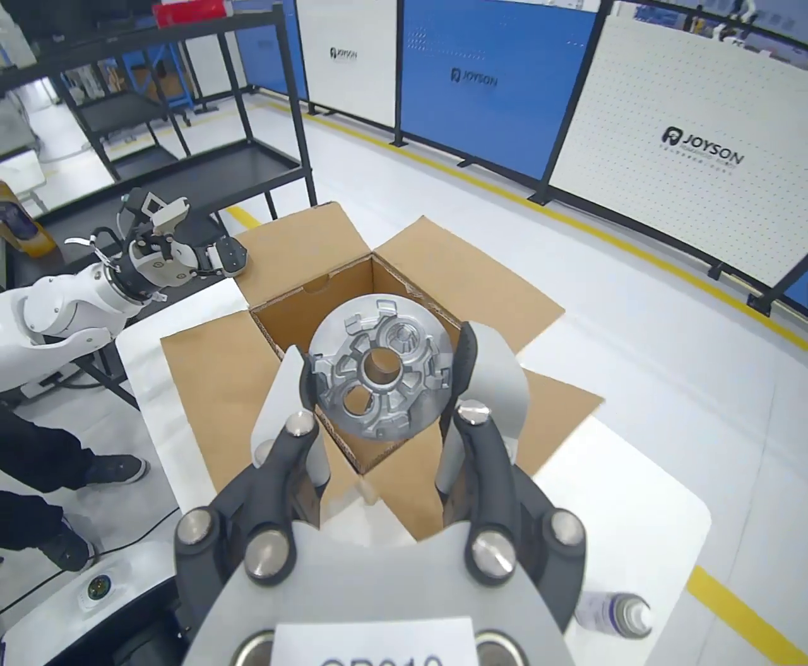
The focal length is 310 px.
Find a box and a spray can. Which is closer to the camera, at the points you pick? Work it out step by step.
Box: pixel (310, 260), depth ≈ 50.2 cm
Spray can: pixel (615, 613), depth ≈ 30.2 cm
Depths: 30.2 < 50.2
Answer: spray can
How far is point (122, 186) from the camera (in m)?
0.801
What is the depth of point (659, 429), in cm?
115.9
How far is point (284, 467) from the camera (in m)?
0.078
